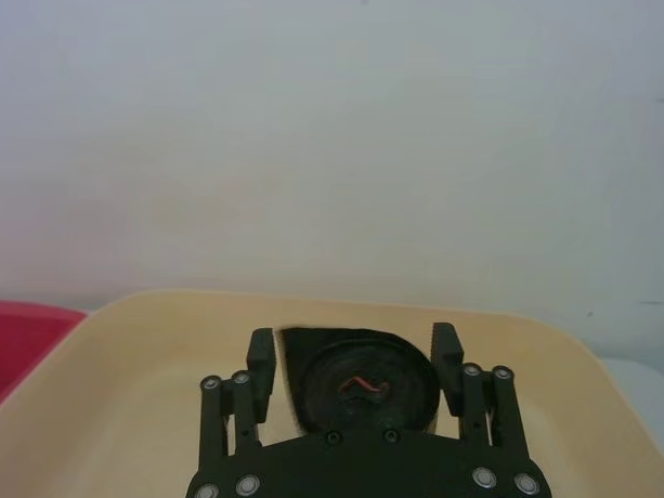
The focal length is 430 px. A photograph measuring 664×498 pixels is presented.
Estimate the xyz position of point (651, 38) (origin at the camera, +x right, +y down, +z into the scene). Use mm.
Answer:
(196, -129, 256)

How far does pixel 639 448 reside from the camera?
254 millimetres

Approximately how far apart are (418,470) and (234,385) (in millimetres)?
68

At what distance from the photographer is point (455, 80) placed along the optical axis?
0.28 metres

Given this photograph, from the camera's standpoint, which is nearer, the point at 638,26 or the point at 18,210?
the point at 638,26

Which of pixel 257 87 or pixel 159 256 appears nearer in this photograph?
pixel 257 87

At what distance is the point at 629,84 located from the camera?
0.896 feet

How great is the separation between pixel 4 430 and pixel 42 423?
1.05 inches

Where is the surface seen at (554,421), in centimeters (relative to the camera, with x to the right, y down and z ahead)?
(15.5, 12.1, 29.4)

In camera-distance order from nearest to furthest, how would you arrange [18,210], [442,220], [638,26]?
[638,26]
[442,220]
[18,210]

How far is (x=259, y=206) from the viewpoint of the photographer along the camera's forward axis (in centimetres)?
35.5

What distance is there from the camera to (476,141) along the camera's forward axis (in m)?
0.30

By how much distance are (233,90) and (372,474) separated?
0.906ft

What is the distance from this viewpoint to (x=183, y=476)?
281 millimetres

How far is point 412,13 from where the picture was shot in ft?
0.85

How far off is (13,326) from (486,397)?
33.0 centimetres

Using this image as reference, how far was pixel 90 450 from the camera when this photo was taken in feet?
0.95

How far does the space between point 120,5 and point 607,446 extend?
0.43 meters

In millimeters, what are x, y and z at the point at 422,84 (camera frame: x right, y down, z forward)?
(61, -110, 282)

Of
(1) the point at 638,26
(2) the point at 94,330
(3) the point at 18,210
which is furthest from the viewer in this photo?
(3) the point at 18,210

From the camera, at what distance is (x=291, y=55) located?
11.26 inches

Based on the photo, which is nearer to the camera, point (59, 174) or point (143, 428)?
point (143, 428)

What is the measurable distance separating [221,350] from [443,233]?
20.5 centimetres
